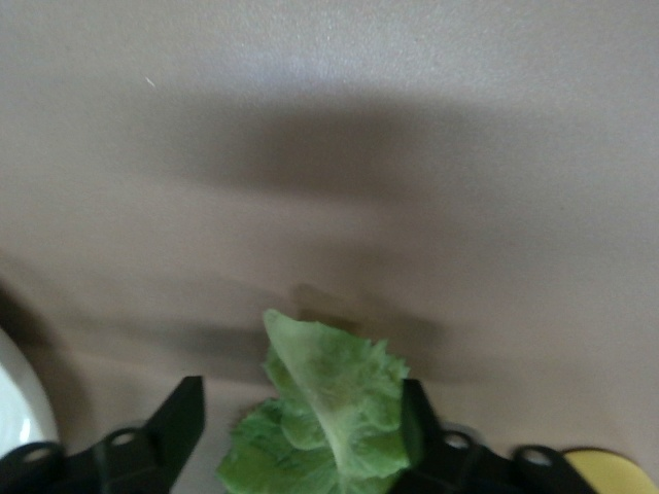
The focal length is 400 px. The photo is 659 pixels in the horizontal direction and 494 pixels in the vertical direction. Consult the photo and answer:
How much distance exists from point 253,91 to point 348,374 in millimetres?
114

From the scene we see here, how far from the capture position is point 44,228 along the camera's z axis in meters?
0.17

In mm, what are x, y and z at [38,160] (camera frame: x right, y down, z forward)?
(-116, -35, 156)

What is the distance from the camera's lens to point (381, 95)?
5.54 inches

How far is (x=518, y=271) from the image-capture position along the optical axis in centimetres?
16.1

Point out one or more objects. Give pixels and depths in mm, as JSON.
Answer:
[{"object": "leaf", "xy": [324, 412], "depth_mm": 162}]

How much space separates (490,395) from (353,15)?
0.17 m

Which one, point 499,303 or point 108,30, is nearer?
point 108,30

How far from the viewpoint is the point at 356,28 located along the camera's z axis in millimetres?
134

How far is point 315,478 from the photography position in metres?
0.18

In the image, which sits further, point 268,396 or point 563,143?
point 268,396

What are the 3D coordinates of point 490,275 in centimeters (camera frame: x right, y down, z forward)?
(6.5, 1.1, 16.2)

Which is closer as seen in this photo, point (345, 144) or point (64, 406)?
point (345, 144)

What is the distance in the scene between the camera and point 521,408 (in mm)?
185

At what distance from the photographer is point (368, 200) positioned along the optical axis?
15.4 cm

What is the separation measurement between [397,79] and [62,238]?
0.494ft

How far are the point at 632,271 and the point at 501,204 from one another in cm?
6.2

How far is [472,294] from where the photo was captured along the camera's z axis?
6.53 inches
